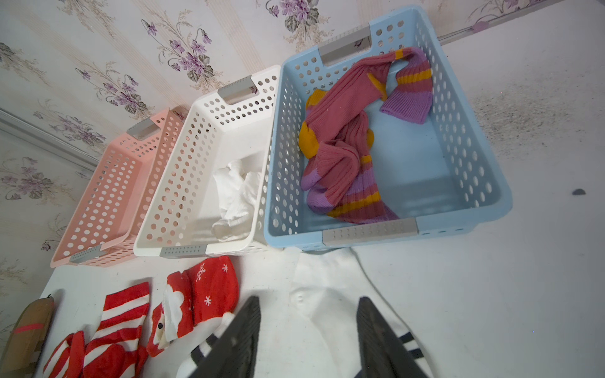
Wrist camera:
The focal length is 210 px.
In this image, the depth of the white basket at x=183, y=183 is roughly 382mm.
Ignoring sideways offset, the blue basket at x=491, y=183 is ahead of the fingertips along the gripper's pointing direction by 89mm.
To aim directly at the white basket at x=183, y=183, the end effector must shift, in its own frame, down.
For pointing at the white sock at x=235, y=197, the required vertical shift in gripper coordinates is down.
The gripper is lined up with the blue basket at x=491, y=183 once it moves 145mm right and 16mm up.
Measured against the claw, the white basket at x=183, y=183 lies left.
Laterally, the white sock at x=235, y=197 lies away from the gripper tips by 114mm left.
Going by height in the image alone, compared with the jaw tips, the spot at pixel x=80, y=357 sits lower.
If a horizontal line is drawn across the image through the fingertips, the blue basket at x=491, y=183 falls above it.
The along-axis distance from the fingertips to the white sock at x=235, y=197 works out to 239mm.
